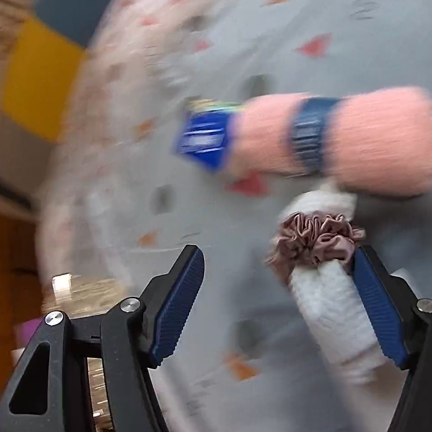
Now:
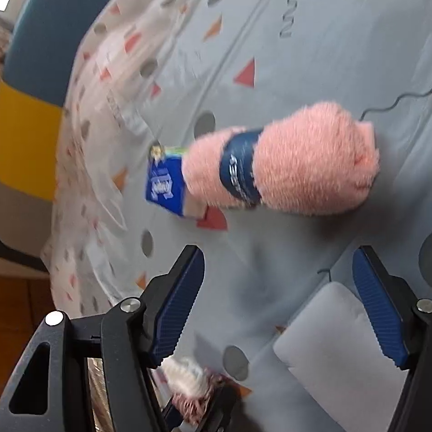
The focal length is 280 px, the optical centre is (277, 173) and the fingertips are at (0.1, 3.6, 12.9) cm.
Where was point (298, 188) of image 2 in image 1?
[375, 161]
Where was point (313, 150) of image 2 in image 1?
[397, 128]
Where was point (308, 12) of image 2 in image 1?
[386, 2]
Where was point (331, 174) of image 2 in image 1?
[410, 156]
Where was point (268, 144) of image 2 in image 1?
[350, 112]
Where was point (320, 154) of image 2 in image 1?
[405, 132]
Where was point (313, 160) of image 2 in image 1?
[396, 138]
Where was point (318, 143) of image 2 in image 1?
[404, 123]
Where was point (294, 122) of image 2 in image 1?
[380, 99]
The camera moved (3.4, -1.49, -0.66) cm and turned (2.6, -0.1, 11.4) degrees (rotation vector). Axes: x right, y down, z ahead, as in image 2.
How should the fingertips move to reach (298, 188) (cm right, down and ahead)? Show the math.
Same point in image 1: (375, 161)
Lens distortion: small
With the camera's turn undone = (375, 161) rotated by (-2.6, 0.1, -11.4) degrees = (372, 154)
Shift in x = 372 - 298 = 74 px
Pixels from centre = 372 - 277 = 95 px
Depth = (focal length * move right - pixels from centre * move ahead) / shift = (280 * 3.4 - 95 * (-0.66)) / 74 = (952 - (-62.7)) / 74 = 1014.7 / 74 = 13.7 cm
Right of the camera = (x - centre x) * depth / focal length = (298 - 277) * 13.7 / 280 = 1.0 cm
Down from the camera = (y - centre y) * depth / focal length = (188 - 173) * 13.7 / 280 = 0.7 cm
Offset = (right, down, depth) - fingertips = (1.0, 0.7, 13.7) - (0.1, 3.6, 12.9) = (0.9, -2.9, 0.8) cm
Between the fingers? no
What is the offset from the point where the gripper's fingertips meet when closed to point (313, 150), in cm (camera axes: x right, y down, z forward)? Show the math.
Same point in image 1: (397, 128)
Lens distortion: too large to triangulate
Depth ~ 12.4 cm
Right of the camera = (x - centre x) * depth / focal length = (313 - 277) * 12.4 / 280 = 1.6 cm
Down from the camera = (y - centre y) * depth / focal length = (150 - 173) * 12.4 / 280 = -1.0 cm
Offset = (right, down, depth) - fingertips = (1.6, -1.0, 12.4) - (0.1, 3.6, 12.9) = (1.5, -4.6, -0.5) cm
Between the fingers? no
